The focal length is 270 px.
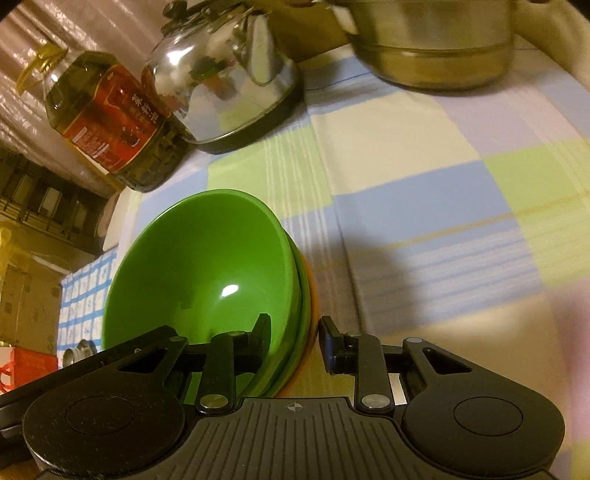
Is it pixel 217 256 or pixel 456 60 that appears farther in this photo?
pixel 456 60

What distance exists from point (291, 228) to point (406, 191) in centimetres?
12.9

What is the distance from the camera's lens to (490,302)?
7.13 inches

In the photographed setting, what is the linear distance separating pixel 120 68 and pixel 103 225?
1.764 metres

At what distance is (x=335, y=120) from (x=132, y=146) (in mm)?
326

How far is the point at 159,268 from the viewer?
18.4 centimetres

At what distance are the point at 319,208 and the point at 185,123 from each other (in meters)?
0.261

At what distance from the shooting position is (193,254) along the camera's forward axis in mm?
189

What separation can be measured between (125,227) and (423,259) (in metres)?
0.506

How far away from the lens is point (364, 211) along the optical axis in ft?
0.880

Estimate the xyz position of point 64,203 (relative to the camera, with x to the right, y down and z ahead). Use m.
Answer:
(-1.776, -0.403, 1.627)

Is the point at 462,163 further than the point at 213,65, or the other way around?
the point at 213,65

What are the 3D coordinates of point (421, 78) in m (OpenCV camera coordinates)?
(0.166, -0.220, 0.267)

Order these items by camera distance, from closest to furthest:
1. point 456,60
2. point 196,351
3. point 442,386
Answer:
point 442,386 < point 196,351 < point 456,60

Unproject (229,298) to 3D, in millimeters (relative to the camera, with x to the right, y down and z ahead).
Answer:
(-43, 32, 196)

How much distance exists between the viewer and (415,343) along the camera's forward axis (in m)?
0.084

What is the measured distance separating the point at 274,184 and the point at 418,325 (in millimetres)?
233

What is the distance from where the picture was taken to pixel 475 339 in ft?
0.581

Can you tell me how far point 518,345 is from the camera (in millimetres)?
156

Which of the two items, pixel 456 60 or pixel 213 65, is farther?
pixel 213 65

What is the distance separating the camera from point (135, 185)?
1.507ft

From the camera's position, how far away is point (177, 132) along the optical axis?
445mm

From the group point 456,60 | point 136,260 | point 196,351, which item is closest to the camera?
point 196,351
